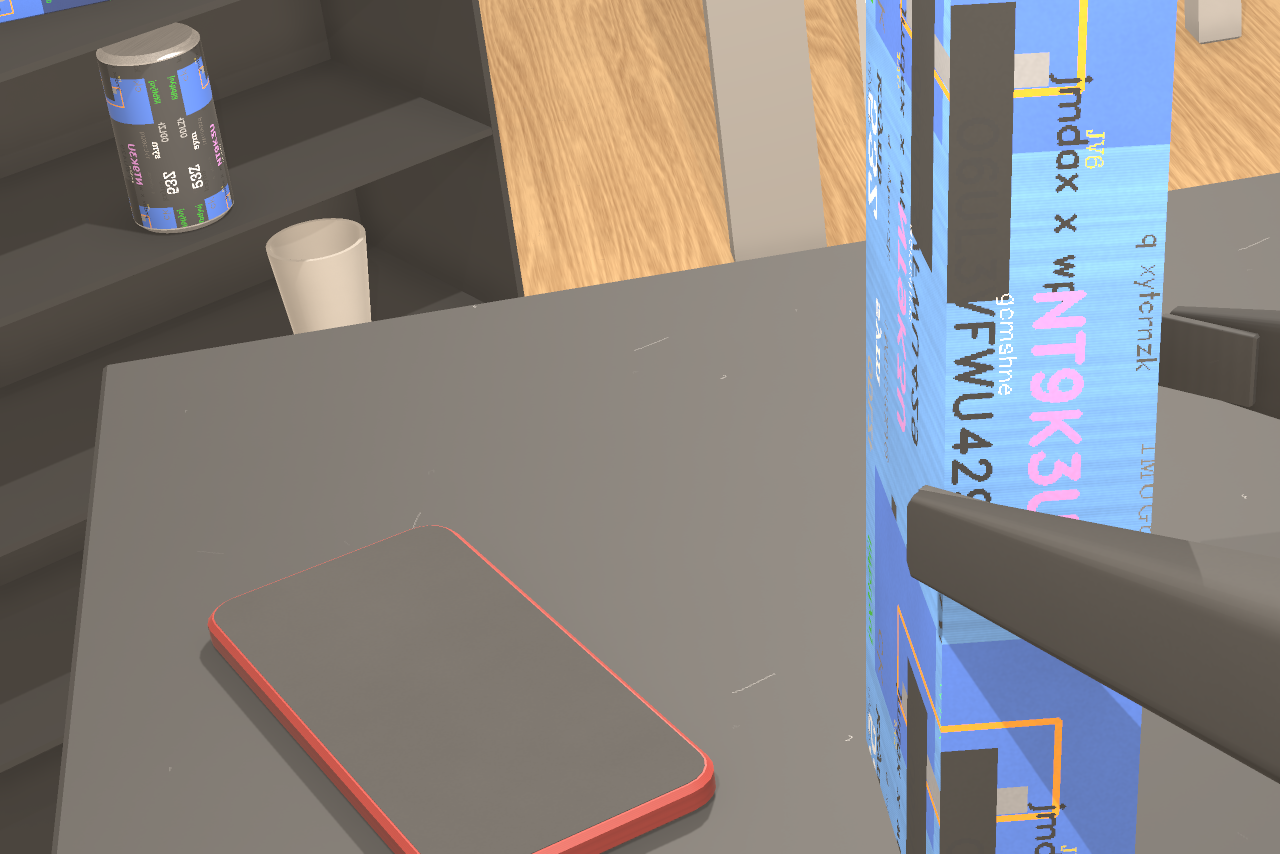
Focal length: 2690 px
Prompt: Under 200 centimeters from the camera, the phone located at <457, 705>? (Y/N)
Response: Y

Prompt: Is the surface at <1107, 330> farther from the camera than the surface at <1155, 722>? (Y/N)
Response: N

Prompt: ok so the surface at <317, 263> and the surface at <850, 525>, which one is further away from the camera in this shot
Tell me briefly.
Response: The more distant is the surface at <317, 263>.

Prompt: ok so the surface at <416, 730> and the surface at <1273, 331>, which one is further away from the camera in this shot
Tell me briefly.
Response: Farther: the surface at <416, 730>

Prompt: Depth reading at the surface at <389, 309> (centimeters)? Tell me briefly.
Response: Roughly 193.9 centimeters from the viewpoint.

